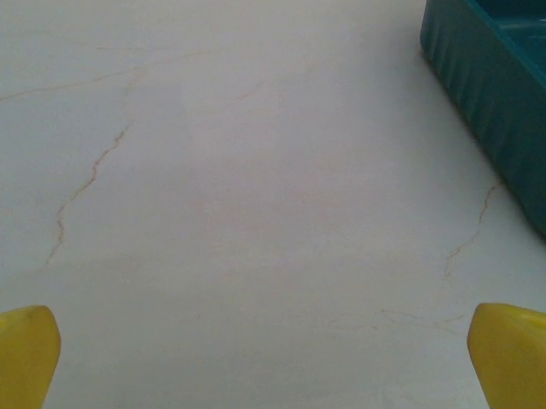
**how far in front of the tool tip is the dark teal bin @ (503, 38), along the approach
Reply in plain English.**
The along-axis distance from the fingertips to the dark teal bin @ (503, 38) works out to 12.9 cm.

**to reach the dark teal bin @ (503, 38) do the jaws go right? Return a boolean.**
True

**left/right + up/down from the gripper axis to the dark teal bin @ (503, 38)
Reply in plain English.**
Aligning the claw with the dark teal bin @ (503, 38) in the end effector's frame takes 11.3 cm right and 4.7 cm up.

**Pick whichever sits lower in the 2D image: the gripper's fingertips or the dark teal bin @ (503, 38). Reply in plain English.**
The gripper's fingertips are lower in the 2D image.

